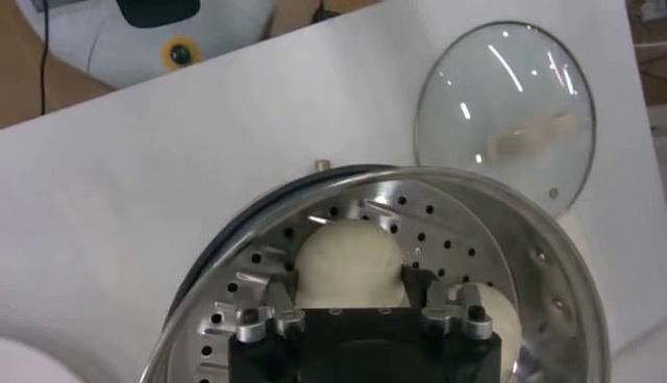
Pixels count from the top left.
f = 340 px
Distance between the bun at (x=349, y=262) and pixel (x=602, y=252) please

roughly 498 millimetres

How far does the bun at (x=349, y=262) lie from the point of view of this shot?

roughly 224 millimetres

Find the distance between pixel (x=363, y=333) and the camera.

roughly 146 millimetres

